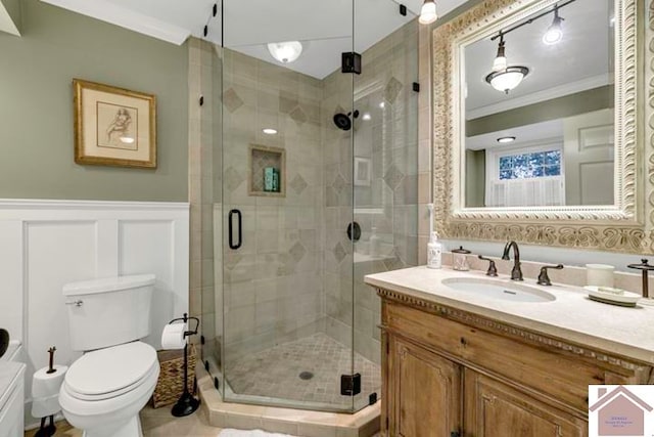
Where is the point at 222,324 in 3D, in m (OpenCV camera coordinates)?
(-0.78, 0.80, 2.18)

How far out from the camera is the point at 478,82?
158cm

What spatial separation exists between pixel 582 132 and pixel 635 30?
378 mm

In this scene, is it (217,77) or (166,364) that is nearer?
(166,364)

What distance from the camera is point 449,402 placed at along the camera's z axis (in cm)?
112

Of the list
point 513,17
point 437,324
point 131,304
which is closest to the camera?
point 437,324

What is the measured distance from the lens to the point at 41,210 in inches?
66.5

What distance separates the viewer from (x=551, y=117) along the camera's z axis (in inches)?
52.4

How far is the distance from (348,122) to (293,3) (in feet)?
2.89

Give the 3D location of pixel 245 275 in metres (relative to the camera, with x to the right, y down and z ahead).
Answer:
(-0.66, 0.46, 2.36)

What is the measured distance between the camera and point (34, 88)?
168cm

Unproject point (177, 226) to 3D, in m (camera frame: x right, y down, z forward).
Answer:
(-1.09, 0.06, 2.12)

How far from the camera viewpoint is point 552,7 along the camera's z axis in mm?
1320

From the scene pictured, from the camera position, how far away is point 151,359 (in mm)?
1497

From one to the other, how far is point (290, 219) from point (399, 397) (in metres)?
1.59

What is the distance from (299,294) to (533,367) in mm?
1939

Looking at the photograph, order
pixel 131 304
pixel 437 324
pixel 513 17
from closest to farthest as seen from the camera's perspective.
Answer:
pixel 437 324
pixel 513 17
pixel 131 304

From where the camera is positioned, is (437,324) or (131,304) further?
(131,304)

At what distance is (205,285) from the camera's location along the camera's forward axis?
227 centimetres

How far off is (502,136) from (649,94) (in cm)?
52

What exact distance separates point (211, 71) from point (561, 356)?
8.62ft

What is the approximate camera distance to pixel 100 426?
4.15ft

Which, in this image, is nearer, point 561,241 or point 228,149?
point 561,241
